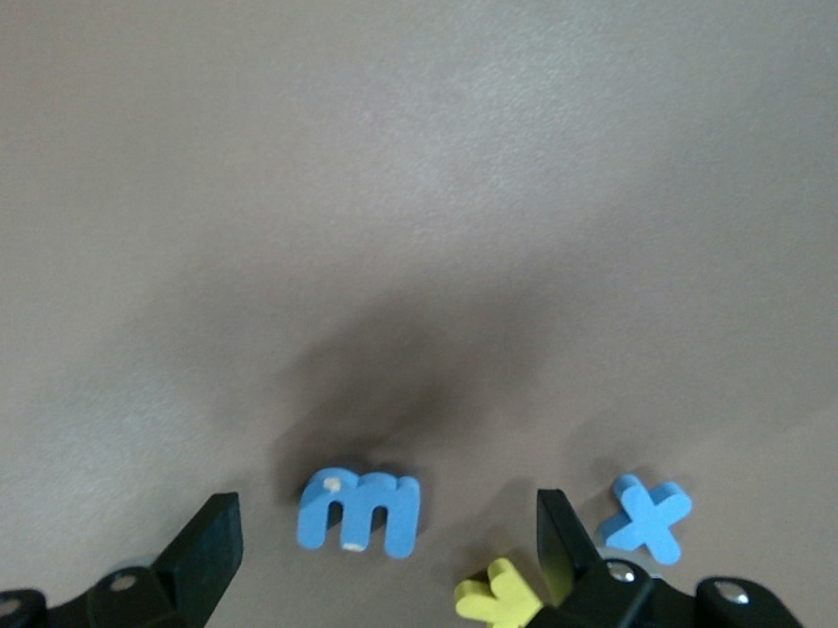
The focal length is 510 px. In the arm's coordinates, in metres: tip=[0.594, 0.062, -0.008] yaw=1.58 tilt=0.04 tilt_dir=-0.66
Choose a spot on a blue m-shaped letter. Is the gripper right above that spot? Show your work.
Blue m-shaped letter: at (362, 493)
Where the gripper would land: (388, 500)
Error right in the picture ≈ -0.007 m
Error up in the picture ≈ 0.008 m
Picture right, in the arm's axes = (cos(yaw), sin(yaw)) = (cos(1.58), sin(1.58)) = (-0.009, 1.000)
Picture up, in the arm's axes = (-sin(yaw), cos(yaw)) = (-1.000, -0.009)
Move = error right × picture right + error up × picture up = -0.007 × (-0.009, 1.000) + 0.008 × (-1.000, -0.009) = (-0.008, -0.007) m
New position = tip + move = (0.594, 0.062) + (-0.008, -0.007) = (0.586, 0.055) m
Length of the move = √((-0.008)² + (-0.007)²) = 0.011 m
Lined up (within 0.02 m)? 0.011 < 0.02, so yes
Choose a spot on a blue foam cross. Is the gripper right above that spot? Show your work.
Blue foam cross: at (652, 510)
Where the gripper would land: (388, 500)
Error right in the picture ≈ 0.083 m
Error up in the picture ≈ -0.001 m
Picture right, in the arm's axes = (cos(yaw), sin(yaw)) = (cos(1.58), sin(1.58)) = (-0.009, 1.000)
Picture up, in the arm's axes = (-sin(yaw), cos(yaw)) = (-1.000, -0.009)
Move = error right × picture right + error up × picture up = 0.083 × (-0.009, 1.000) + (-0.001) × (-1.000, -0.009) = (0.000, 0.083) m
New position = tip + move = (0.594, 0.062) + (0.000, 0.083) = (0.594, 0.145) m
Length of the move = √(0.000² + 0.083²) = 0.083 m
Lined up (within 0.02 m)? 0.083 ≥ 0.02, so no
